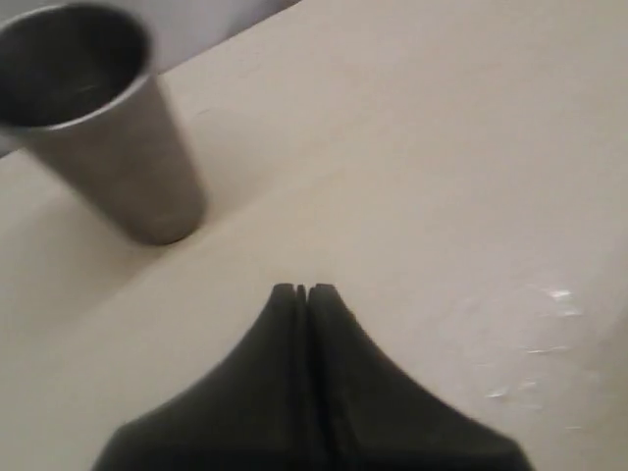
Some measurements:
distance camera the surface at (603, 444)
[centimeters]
about 23 centimeters
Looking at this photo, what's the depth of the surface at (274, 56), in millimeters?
about 423 millimeters
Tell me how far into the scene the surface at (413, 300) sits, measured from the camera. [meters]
about 0.28 meters
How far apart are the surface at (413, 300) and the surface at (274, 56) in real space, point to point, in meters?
about 0.25 meters
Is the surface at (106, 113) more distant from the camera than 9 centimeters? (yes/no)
yes
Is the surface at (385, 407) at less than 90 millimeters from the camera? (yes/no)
yes
